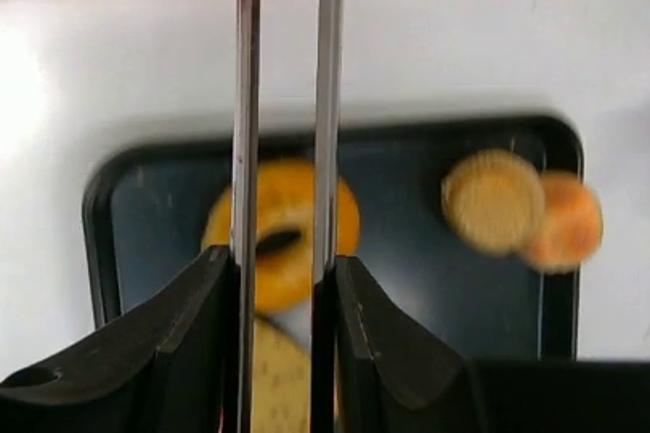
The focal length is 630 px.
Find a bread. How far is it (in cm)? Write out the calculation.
Position in the image: (493, 199)
Endpoints: (459, 163), (532, 237)
Size in the image = √((532 - 459)² + (237 - 163)²) = 104 px
Actual size ≈ 6.8 cm
Distance from the camera = focal length × actual size / size in the image = 630 × 6.8 / 104 = 41.2 cm
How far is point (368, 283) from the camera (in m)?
0.121
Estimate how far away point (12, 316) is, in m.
0.354
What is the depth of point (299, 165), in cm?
37.2
